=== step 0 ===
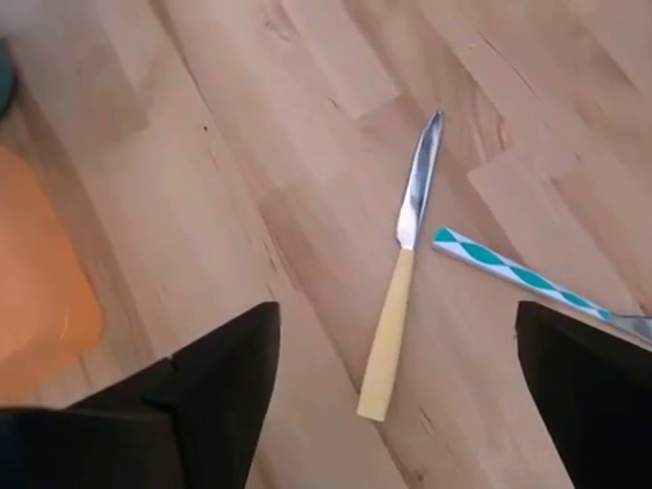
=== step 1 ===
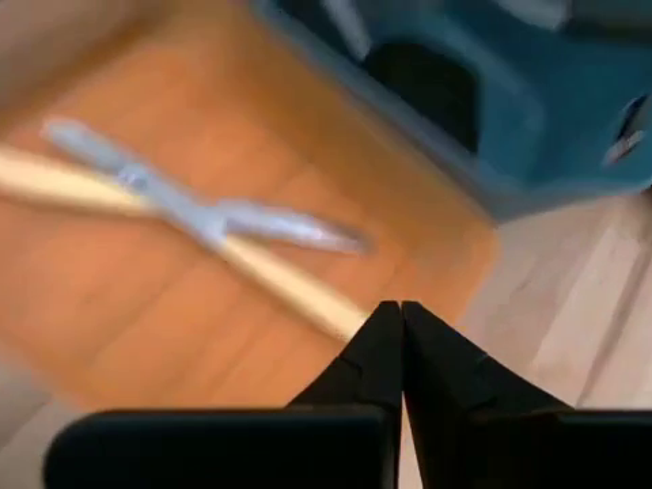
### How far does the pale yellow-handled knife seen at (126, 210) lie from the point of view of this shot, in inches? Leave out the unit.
9.9

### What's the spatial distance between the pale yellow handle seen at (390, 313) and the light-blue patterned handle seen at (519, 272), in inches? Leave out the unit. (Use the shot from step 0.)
3.5

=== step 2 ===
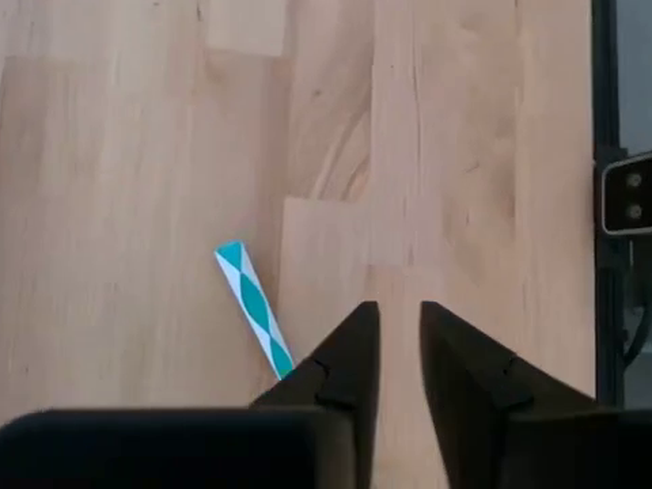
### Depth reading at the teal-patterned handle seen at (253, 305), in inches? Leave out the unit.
8.8

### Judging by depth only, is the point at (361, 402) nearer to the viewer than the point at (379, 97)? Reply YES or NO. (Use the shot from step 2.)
YES

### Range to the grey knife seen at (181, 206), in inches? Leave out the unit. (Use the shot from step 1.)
10.0

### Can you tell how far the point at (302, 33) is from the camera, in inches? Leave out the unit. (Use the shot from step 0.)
13.9

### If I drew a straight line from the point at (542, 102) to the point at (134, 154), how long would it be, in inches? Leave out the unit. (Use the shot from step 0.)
12.2

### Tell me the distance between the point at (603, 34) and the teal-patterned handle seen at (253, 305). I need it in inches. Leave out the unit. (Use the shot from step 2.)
11.3

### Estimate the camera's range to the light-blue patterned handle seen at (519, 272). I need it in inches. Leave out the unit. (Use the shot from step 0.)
10.8

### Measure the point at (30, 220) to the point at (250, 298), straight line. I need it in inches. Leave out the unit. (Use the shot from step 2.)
4.4

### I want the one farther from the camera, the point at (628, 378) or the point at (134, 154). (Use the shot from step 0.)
point at (134, 154)

